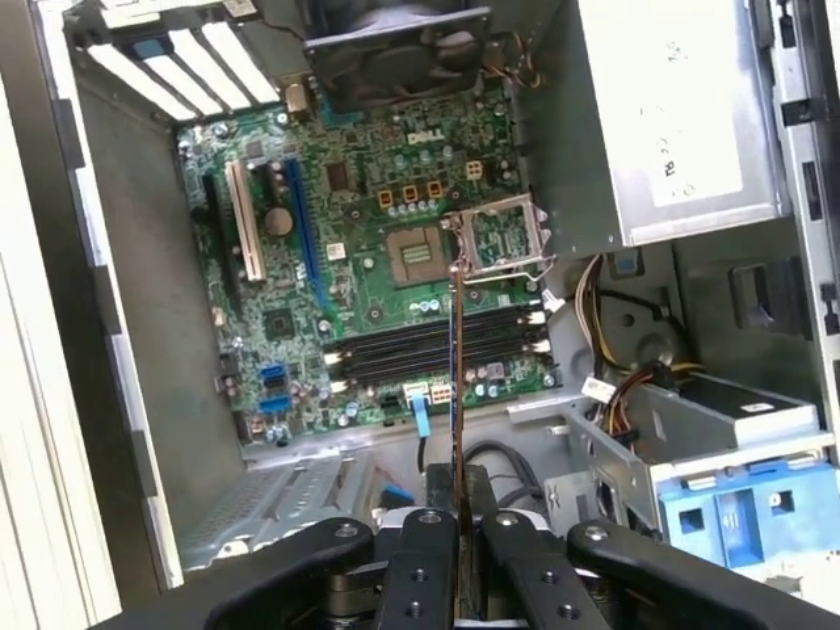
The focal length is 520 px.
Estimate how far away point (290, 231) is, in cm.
38.1
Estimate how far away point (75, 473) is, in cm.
41.0
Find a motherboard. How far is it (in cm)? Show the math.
Location: (334, 219)
Endpoints: (205, 277), (537, 222)
Span in pixels = sqrt((537 - 205)^2 + (277 - 222)^2) = 337 px
Physical span: about 24.5 cm
Depth = focal length * physical span / span in pixels = 520 * 24.5 / 337 = 37.8 cm
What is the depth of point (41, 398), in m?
0.406
